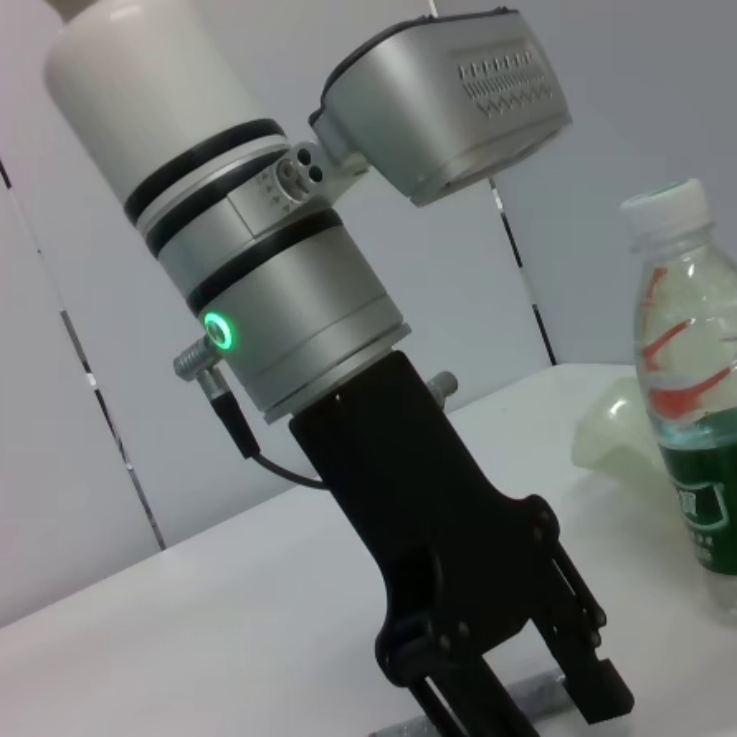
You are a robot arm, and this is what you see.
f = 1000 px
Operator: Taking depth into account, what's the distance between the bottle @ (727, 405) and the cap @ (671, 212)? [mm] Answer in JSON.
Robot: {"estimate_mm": 75}
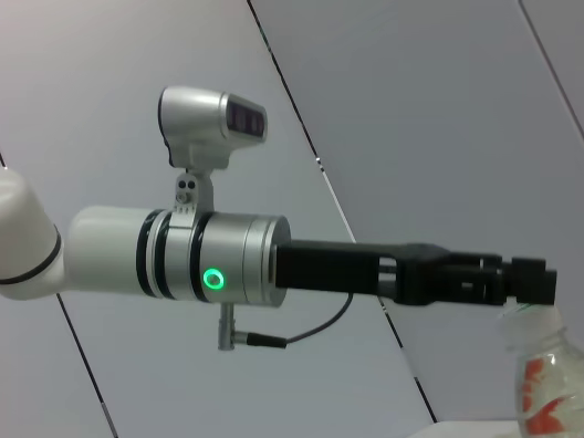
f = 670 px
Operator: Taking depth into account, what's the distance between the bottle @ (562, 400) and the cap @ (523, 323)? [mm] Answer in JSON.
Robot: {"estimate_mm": 43}
